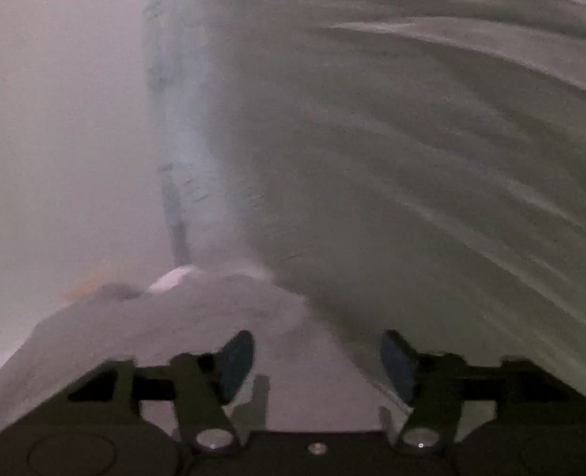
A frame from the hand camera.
how far the spot at (373, 272) from the spot at (568, 374)
Use inches.
6.0
The spot at (568, 374) or the spot at (373, 272), farther from camera?
spot at (373, 272)
Less than 15 inches from the camera: is that where the spot at (537, 307) is? (Y/N)
Y
Can you measure the spot at (498, 287) to the spot at (55, 98), in inches?
14.2
